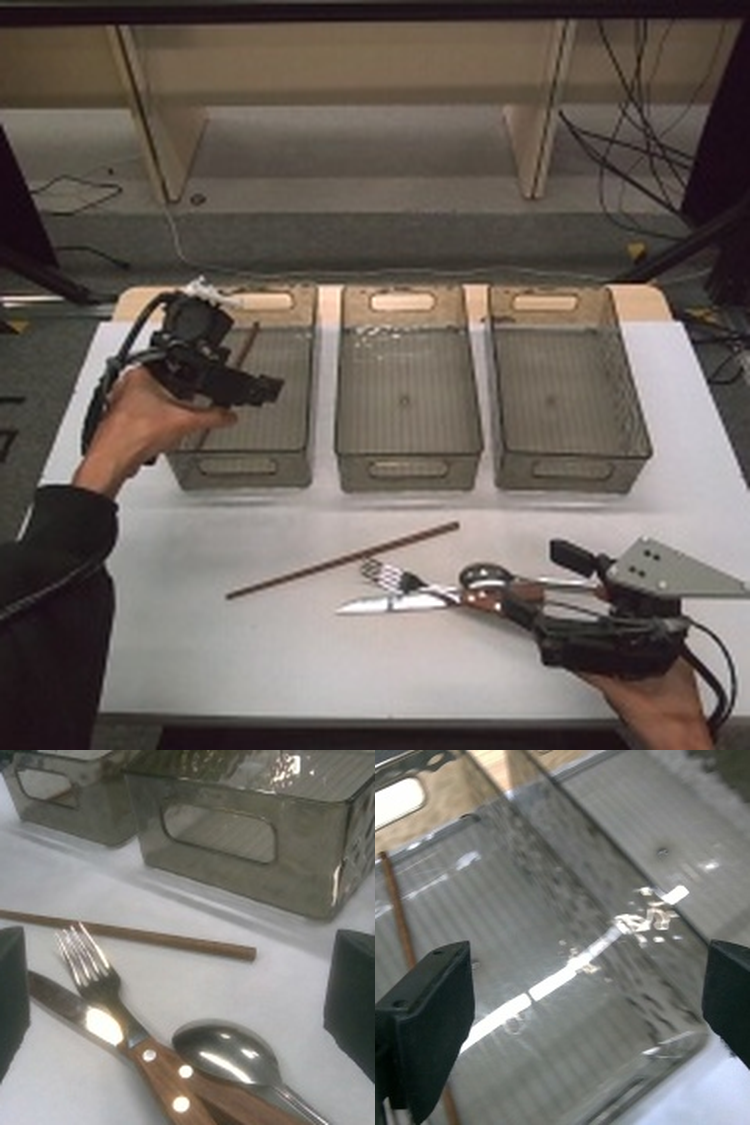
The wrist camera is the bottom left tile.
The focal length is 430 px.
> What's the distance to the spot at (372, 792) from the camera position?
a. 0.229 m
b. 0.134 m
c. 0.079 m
a
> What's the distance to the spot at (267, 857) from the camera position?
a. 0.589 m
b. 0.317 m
b
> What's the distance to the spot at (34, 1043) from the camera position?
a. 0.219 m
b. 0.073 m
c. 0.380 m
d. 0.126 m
a
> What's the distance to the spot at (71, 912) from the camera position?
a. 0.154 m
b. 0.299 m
b
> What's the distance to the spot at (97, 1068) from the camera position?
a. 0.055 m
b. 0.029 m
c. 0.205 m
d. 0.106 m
c
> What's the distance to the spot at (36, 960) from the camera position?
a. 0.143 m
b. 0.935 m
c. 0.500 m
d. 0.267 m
d
